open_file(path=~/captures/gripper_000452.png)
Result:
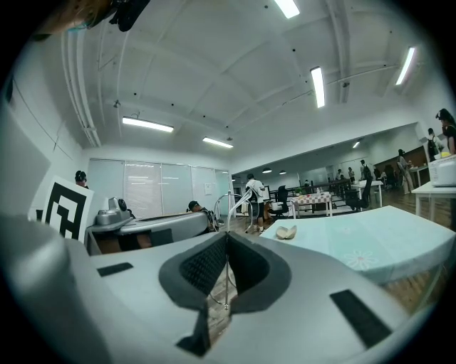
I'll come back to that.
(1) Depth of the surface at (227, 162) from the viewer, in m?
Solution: 5.01 m
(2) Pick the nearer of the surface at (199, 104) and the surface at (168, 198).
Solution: the surface at (199, 104)
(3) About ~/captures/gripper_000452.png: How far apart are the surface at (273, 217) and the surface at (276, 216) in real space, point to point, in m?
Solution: 0.24 m
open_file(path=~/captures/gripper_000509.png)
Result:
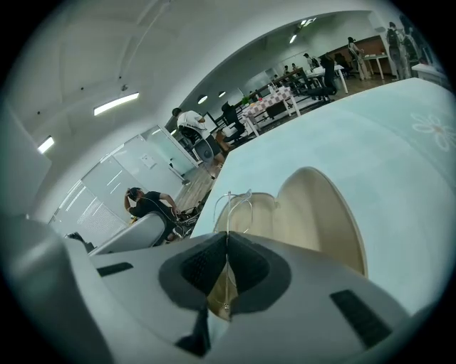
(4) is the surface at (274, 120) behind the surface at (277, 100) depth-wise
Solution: yep
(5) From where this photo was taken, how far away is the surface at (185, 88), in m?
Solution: 2.37 m
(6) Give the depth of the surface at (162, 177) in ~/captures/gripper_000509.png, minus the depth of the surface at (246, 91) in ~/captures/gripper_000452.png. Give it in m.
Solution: 0.69 m
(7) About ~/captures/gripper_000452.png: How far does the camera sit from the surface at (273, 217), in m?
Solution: 3.46 m
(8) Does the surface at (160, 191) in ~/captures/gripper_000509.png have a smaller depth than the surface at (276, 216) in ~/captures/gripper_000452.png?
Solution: yep
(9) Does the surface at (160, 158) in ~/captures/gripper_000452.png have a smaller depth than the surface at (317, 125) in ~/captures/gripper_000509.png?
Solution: nope
